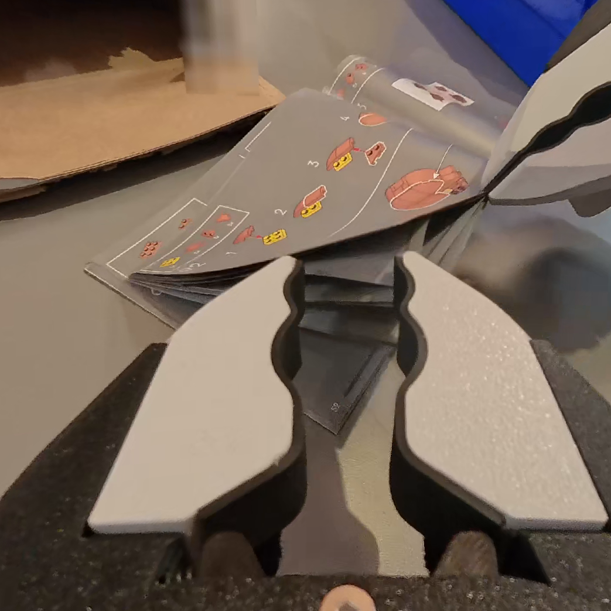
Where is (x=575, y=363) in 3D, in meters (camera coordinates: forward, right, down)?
(0.218, 0.134, 0.028)

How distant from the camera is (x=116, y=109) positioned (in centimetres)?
27.9

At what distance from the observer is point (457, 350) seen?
89 mm

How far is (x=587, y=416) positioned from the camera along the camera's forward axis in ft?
0.241

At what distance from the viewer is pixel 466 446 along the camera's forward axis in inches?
2.79

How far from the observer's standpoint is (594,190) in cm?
18.1

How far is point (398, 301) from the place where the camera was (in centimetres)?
12.1

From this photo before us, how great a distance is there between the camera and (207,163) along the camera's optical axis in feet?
0.874

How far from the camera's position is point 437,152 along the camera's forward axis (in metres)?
0.231

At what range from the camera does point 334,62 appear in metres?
0.367
